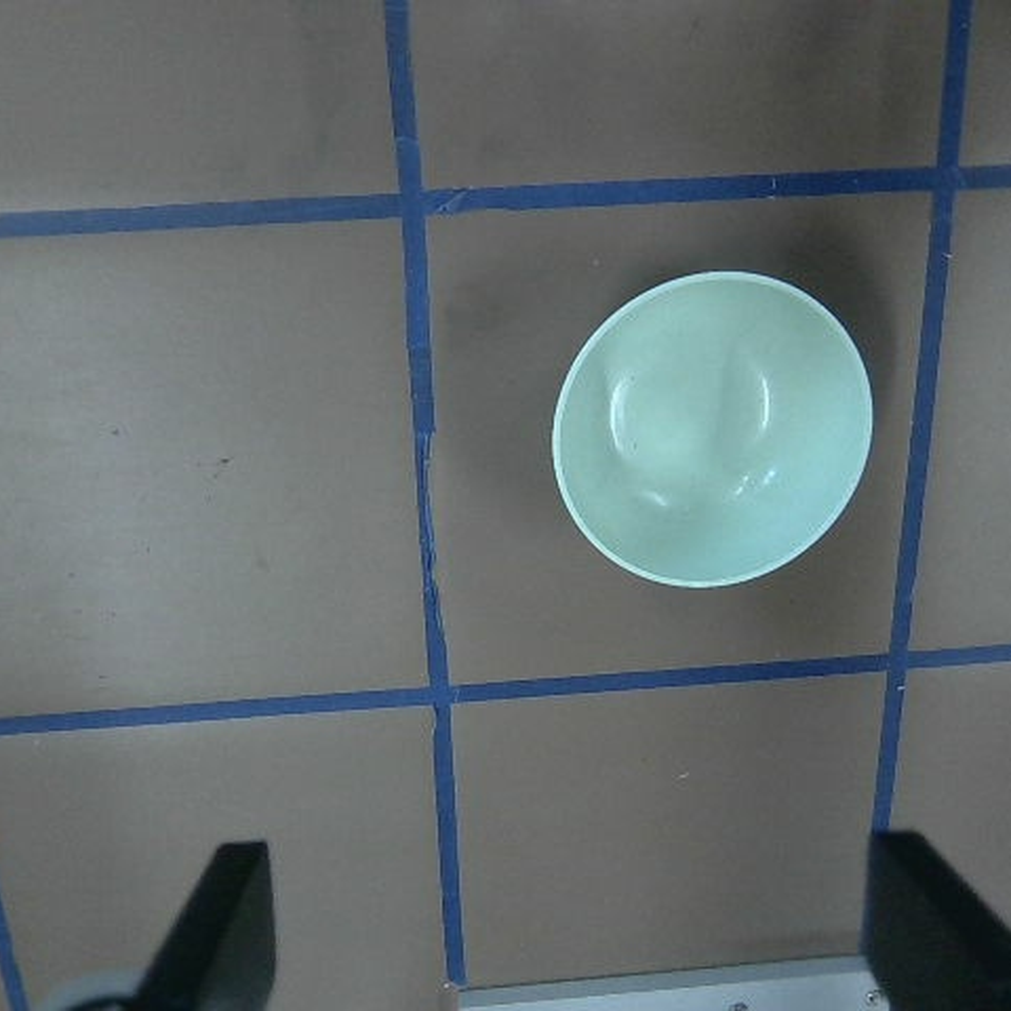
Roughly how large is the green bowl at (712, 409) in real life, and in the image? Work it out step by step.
True span ≈ 13.7 cm
Opposite edges: (596, 546), (828, 313)
Span in the image = √((828 - 596)² + (546 - 313)²) = 329 px
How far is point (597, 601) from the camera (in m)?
0.49
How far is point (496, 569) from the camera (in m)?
0.48
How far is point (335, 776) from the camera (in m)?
0.52
